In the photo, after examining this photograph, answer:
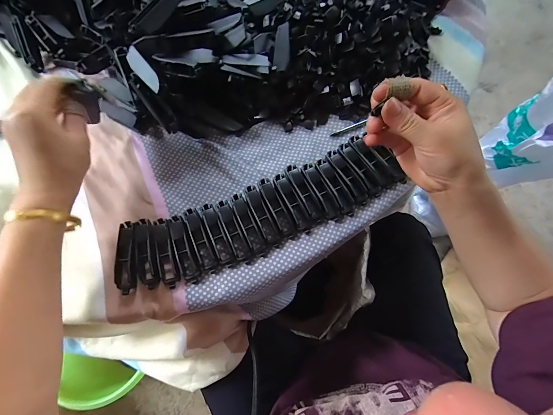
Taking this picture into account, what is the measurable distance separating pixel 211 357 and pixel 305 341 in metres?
0.233

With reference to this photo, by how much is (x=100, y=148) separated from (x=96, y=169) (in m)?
0.029

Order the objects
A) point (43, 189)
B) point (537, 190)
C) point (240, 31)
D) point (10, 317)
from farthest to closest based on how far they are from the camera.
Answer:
point (537, 190)
point (240, 31)
point (43, 189)
point (10, 317)

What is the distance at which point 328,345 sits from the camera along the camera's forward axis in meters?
0.531

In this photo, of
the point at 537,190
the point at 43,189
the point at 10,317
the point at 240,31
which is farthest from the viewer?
the point at 537,190

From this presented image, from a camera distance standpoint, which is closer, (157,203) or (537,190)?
(157,203)

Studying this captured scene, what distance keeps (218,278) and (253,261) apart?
0.041 metres

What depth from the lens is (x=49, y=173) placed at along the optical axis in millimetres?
258

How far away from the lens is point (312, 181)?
324 millimetres

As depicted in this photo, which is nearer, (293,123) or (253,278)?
(253,278)

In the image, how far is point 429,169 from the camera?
24.2 centimetres

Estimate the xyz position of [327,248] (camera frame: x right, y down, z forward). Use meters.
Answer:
(0.057, 0.046, 0.316)

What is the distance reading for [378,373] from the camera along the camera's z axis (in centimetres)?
35.8

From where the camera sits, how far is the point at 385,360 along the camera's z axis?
375 millimetres

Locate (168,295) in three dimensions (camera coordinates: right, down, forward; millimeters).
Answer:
(-113, 92, 296)

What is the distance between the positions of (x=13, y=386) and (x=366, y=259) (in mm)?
522

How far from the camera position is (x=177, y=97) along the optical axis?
0.324 m

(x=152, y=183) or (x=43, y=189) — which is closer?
(x=43, y=189)

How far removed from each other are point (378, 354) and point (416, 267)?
0.729 ft

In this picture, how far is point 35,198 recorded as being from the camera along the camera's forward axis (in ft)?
0.833

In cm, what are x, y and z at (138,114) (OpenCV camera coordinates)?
(-17.9, -12.1, 36.6)

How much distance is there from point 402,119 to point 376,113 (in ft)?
0.069

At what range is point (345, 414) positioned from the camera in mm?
269
